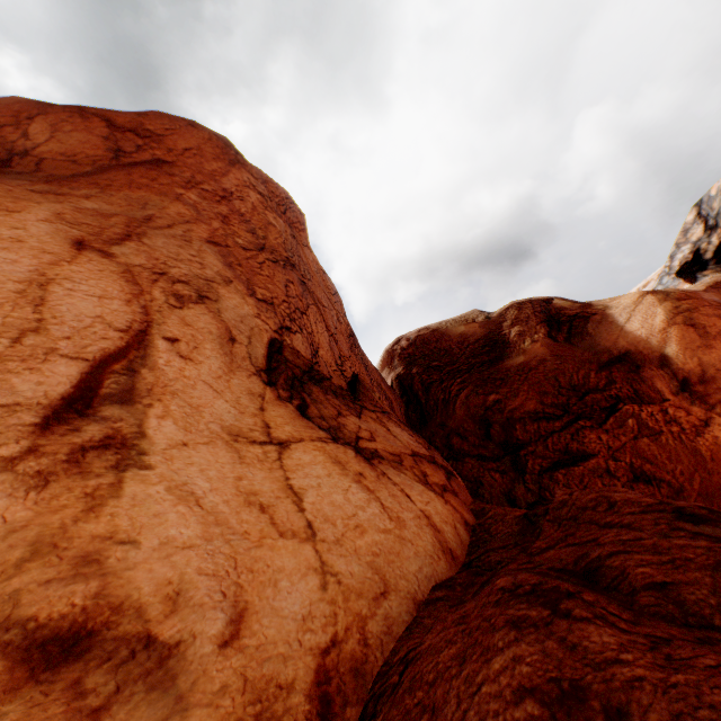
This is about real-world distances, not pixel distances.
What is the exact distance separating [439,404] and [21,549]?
15.9m

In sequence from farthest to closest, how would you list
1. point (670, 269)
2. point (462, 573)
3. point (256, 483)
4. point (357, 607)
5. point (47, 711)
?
point (670, 269) > point (462, 573) > point (256, 483) > point (357, 607) > point (47, 711)

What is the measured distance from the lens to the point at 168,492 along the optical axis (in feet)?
13.2

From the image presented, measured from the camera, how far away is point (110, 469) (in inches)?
155

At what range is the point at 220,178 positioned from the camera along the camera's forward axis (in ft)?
33.0

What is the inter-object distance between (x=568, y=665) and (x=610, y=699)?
274mm

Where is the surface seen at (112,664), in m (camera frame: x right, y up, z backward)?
(-2.05, -2.51, -2.97)

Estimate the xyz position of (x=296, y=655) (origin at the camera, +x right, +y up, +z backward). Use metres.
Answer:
(-0.63, -2.94, -3.59)

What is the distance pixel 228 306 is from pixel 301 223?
25.2 ft

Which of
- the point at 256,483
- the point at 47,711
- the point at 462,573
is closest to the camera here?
the point at 47,711

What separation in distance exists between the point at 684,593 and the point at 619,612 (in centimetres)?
55

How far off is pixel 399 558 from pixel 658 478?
1316 cm

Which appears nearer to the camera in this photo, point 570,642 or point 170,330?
point 570,642

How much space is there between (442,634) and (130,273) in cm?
674

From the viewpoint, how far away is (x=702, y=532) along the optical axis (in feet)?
10.8

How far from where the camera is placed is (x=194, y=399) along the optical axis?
536 centimetres

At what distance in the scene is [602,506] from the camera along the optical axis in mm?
4223

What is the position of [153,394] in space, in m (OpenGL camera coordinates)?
(-2.87, -0.48, -5.01)

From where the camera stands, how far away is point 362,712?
11.7ft

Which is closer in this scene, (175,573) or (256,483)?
(175,573)

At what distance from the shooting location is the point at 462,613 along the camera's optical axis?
11.4 ft

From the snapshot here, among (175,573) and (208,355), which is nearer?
(175,573)

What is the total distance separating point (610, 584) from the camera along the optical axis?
3.09 m
